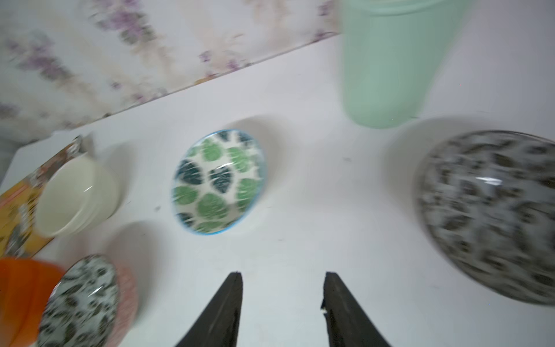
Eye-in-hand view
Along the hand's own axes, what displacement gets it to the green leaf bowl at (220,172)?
Left 87mm, then down 39mm, then forward 190mm
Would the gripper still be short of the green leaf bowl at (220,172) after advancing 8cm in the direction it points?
Yes
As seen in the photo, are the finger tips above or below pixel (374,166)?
Below
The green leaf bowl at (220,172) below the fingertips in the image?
No
